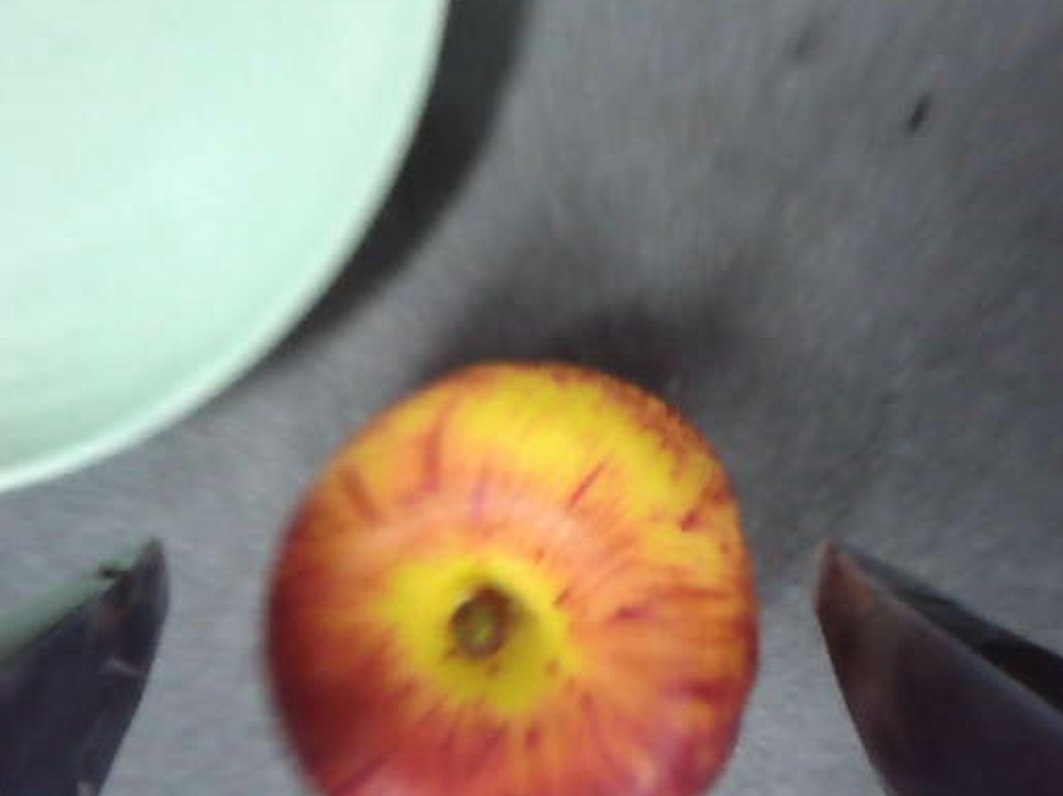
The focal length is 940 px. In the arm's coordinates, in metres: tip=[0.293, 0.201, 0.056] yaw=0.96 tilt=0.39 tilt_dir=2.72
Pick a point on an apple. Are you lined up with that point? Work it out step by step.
Apple: at (513, 609)
Where the gripper would land: (497, 566)
Error right in the picture ≈ 0.003 m
Error up in the picture ≈ -0.001 m
Picture right, in the arm's axes = (cos(yaw), sin(yaw)) = (cos(0.96), sin(0.96)) = (0.574, 0.819)
Picture up, in the arm's axes = (-sin(yaw), cos(yaw)) = (-0.819, 0.574)
Move = error right × picture right + error up × picture up = 0.003 × (0.574, 0.819) + (-0.001) × (-0.819, 0.574) = (0.003, 0.002) m
Goal = tip + move = (0.293, 0.201) + (0.003, 0.002) = (0.296, 0.203) m
Distance to move = √(0.003² + 0.002²) = 0.004 m
Lined up (within 0.02 m)? 0.004 < 0.02, so yes
